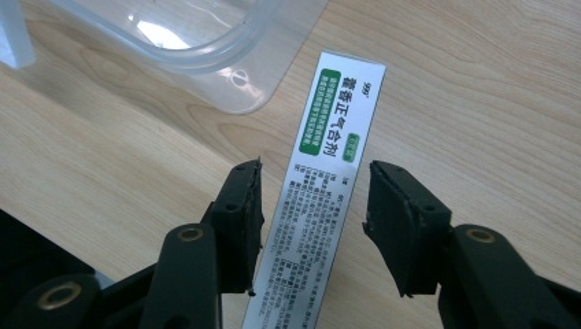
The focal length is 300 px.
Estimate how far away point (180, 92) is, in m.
0.22
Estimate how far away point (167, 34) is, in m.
0.23
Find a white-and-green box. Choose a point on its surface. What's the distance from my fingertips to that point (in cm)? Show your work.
Where the fingertips would meet: pixel (313, 181), depth ≈ 11.2 cm
White-and-green box: pixel (328, 185), depth ≈ 11.8 cm
Forward = object depth - fingertip depth = 11.8 - 11.2 = 0.6 cm
Right of the fingertips ≈ 0.6 cm
Down from the fingertips ≈ 0.2 cm
Total distance = √(forward² + right² + down²) = √(0.6² + 0.6² + 0.2²) = 0.9 cm
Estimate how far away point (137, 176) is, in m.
0.22
